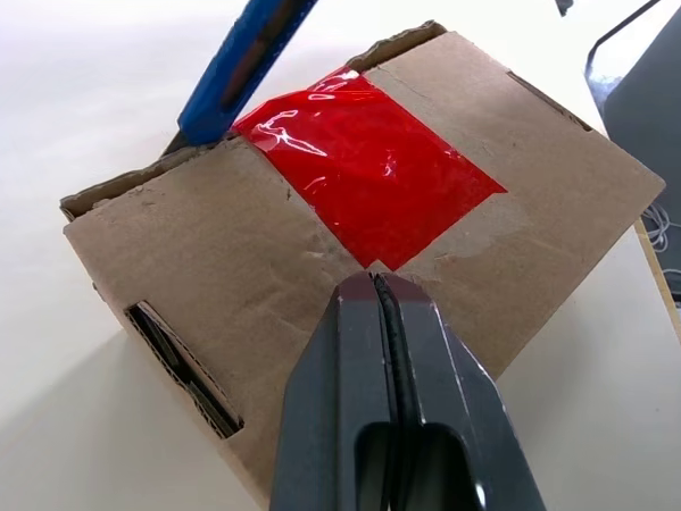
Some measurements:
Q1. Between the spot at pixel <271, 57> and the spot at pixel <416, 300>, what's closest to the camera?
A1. The spot at pixel <416, 300>.

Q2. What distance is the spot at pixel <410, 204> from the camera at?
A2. About 12.7 centimetres.

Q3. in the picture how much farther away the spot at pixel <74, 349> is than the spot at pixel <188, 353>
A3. About 4.9 centimetres.

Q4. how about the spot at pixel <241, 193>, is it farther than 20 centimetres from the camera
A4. No.

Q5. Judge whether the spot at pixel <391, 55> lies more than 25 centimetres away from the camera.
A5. No.

